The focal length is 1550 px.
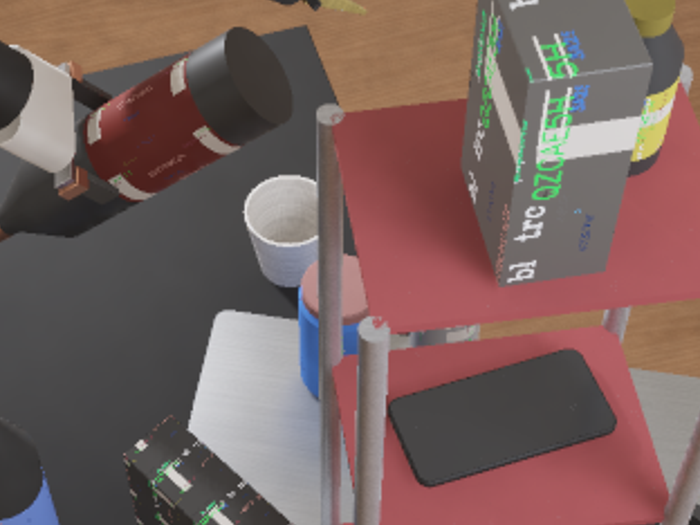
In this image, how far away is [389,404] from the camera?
1.193 m

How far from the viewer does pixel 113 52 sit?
111.57 inches

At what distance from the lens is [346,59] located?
2.826 m

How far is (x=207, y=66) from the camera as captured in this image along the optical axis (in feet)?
3.994

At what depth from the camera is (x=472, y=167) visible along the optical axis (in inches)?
36.77

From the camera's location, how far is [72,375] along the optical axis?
1559 millimetres
